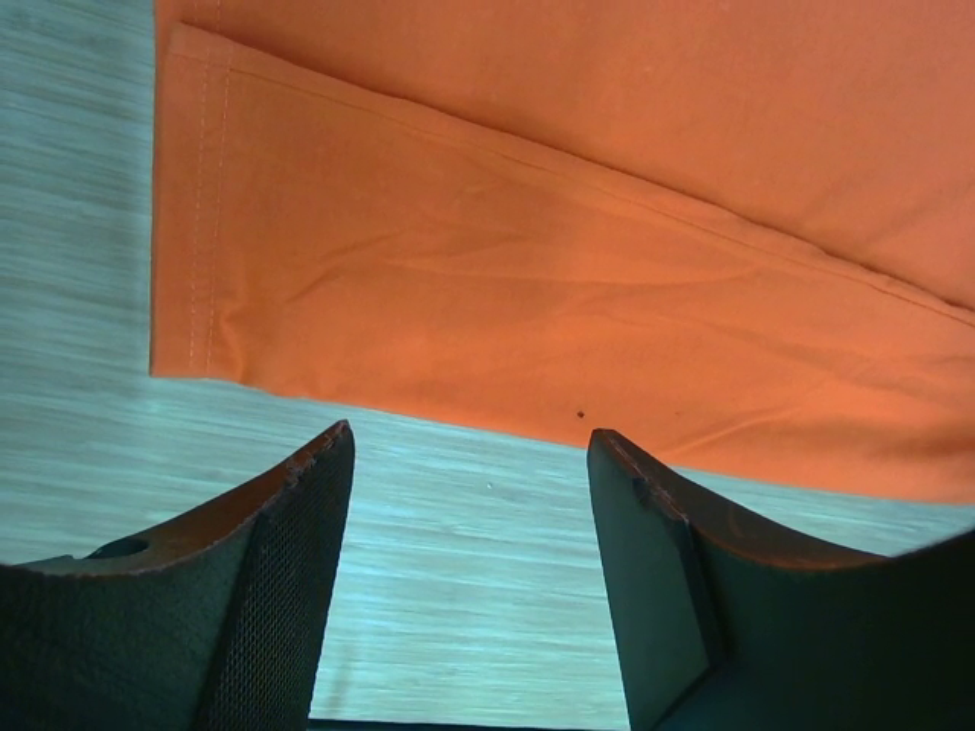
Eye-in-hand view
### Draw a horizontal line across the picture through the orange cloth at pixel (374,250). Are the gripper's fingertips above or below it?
below

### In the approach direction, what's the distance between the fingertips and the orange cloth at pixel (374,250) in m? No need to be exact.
0.09

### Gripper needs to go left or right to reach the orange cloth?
left

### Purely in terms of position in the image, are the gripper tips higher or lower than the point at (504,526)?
higher

